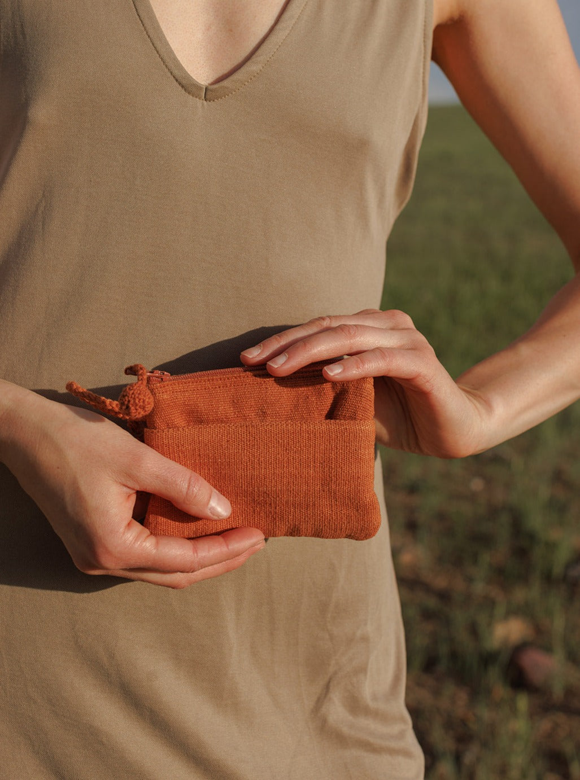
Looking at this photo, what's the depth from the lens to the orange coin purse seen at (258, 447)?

0.588m

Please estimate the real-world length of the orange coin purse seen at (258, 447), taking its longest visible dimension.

0.179m

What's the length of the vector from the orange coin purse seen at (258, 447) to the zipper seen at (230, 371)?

0.046m

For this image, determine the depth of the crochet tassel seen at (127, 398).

0.556m

